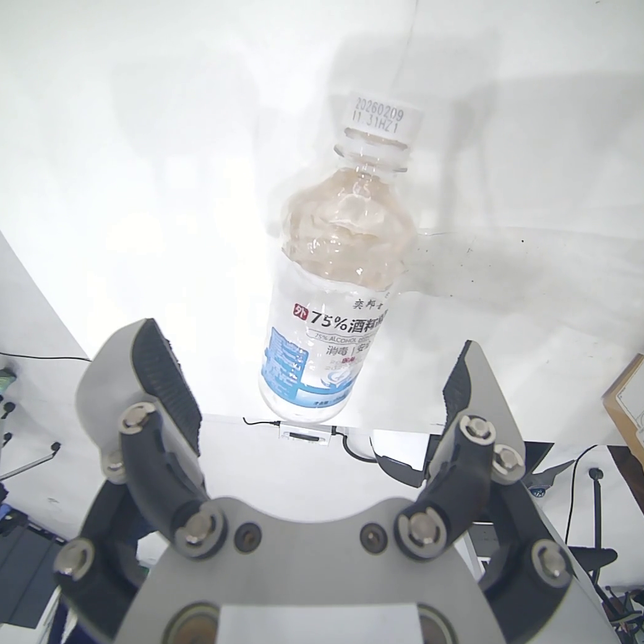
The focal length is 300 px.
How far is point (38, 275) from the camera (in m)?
0.226
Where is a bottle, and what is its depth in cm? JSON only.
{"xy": [347, 230], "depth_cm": 12.5}
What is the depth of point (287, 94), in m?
0.133
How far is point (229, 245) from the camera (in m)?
0.189
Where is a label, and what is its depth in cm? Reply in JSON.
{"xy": [323, 325], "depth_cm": 14.1}
